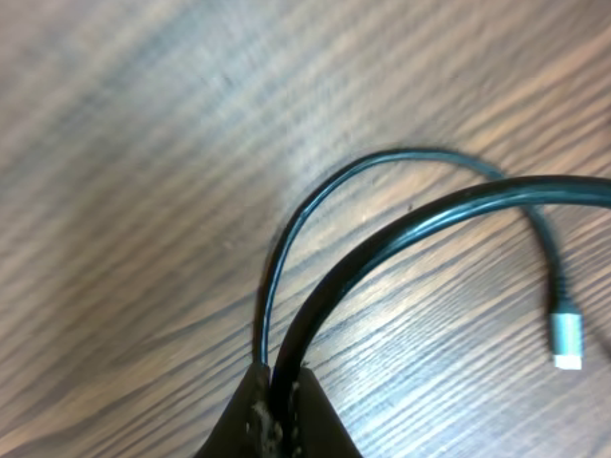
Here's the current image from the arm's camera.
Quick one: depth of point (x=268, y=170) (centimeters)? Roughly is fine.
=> 17
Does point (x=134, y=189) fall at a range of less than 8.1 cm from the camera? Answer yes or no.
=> No.
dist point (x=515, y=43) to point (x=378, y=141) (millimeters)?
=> 69
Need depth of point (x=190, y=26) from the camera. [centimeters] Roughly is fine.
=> 15
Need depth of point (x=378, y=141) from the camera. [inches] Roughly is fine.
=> 7
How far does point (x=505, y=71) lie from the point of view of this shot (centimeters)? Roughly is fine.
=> 18
